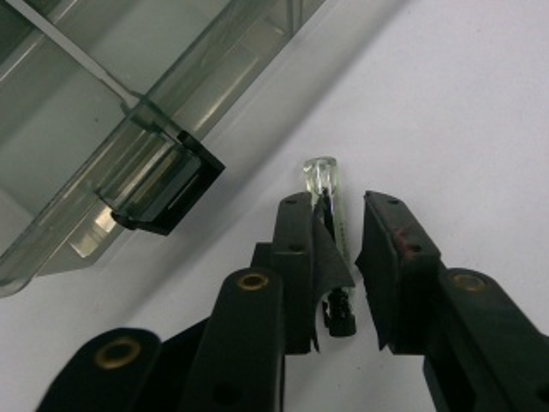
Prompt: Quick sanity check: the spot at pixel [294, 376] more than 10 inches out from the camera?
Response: no

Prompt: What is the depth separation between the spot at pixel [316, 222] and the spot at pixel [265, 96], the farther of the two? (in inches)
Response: Looks like 0.8 inches.

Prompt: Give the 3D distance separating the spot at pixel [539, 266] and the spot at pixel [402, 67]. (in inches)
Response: Around 3.0 inches, point to point.

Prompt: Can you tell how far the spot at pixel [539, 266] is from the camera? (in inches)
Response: 4.3 inches from the camera.

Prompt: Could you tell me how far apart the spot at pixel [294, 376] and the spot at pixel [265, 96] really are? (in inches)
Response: That's roughly 3.4 inches.

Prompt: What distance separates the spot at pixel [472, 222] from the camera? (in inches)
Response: 4.4 inches from the camera.

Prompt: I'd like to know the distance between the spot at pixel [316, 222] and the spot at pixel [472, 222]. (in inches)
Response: Roughly 2.1 inches.

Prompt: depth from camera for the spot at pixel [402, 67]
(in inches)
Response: Estimated at 4.6 inches.

